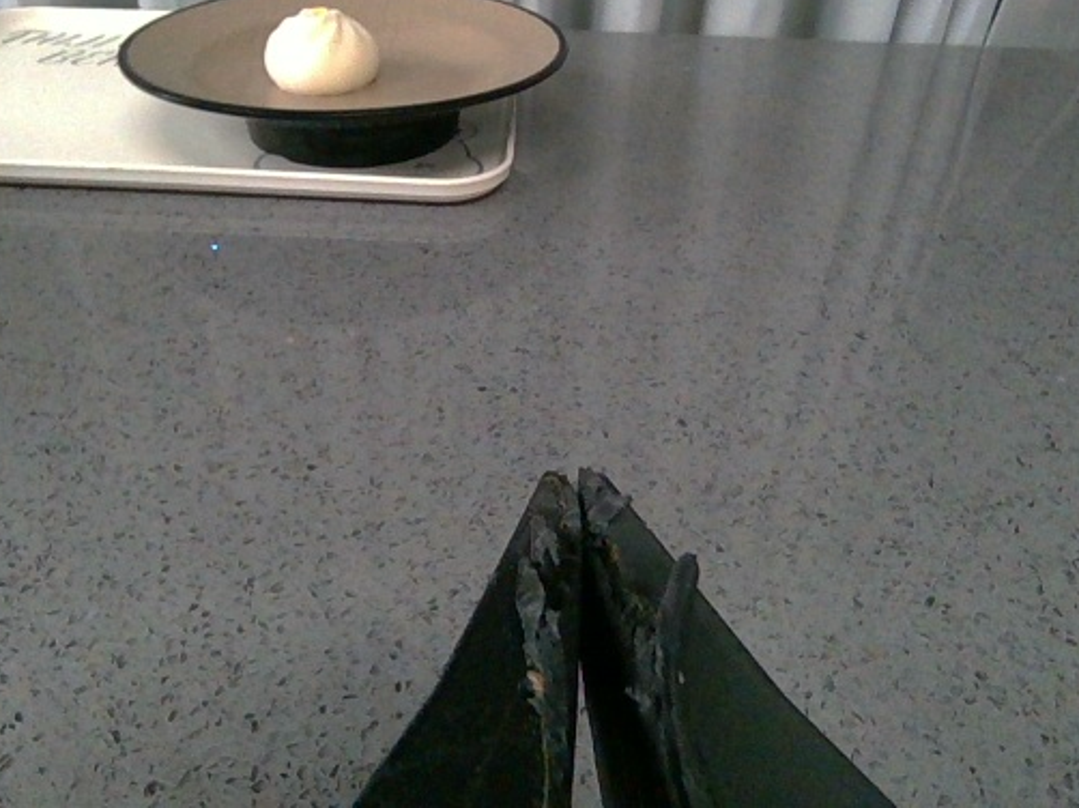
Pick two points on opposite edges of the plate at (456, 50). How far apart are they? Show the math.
Actual size ≈ 20.2 cm
Opposite edges: (125, 75), (549, 75)
Size in pixels = 549 - 125 = 424 px
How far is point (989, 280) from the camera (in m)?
0.359
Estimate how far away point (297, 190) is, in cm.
40.4
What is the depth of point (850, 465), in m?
0.260
